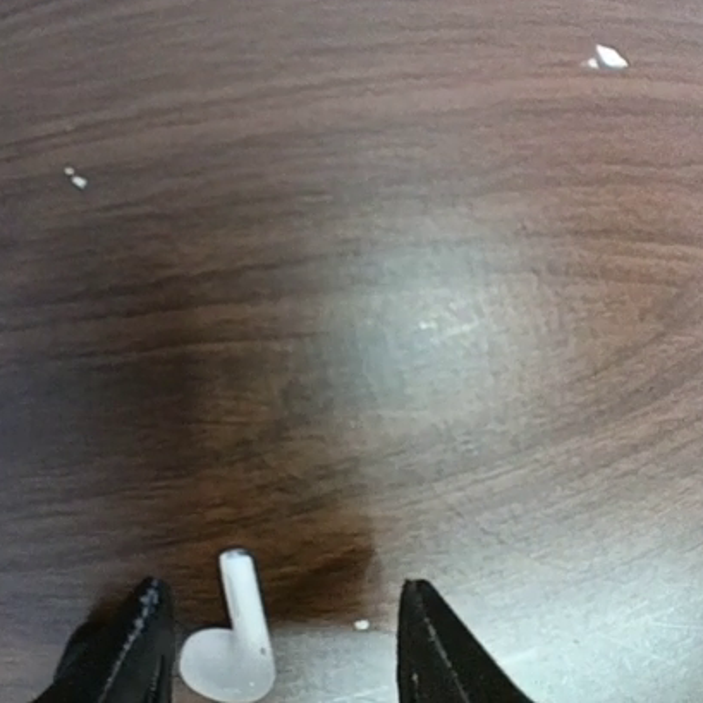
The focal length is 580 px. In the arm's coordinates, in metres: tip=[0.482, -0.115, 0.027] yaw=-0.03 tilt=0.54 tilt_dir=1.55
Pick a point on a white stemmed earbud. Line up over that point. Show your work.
White stemmed earbud: at (227, 667)
Going straight down, the gripper lands at: (285, 578)
Error right in the image ~ -0.011 m
Error up in the image ~ -0.018 m
Image right, in the arm's axes = (cos(yaw), sin(yaw)) = (cos(-0.03), sin(-0.03)) = (1.000, -0.030)
Image up, in the arm's axes = (-sin(yaw), cos(yaw)) = (0.030, 1.000)
Move = error right * image right + error up * image up = -0.011 * (1.000, -0.030) + (-0.018) * (0.030, 1.000) = (-0.012, -0.018) m
New position = tip + move = (0.482, -0.115) + (-0.012, -0.018) = (0.470, -0.133) m
Distance to move = sqrt((-0.012)**2 + (-0.018)**2) = 0.022 m
Lined up before the move (within 0.02 m)? 0.022 >= 0.02, so no
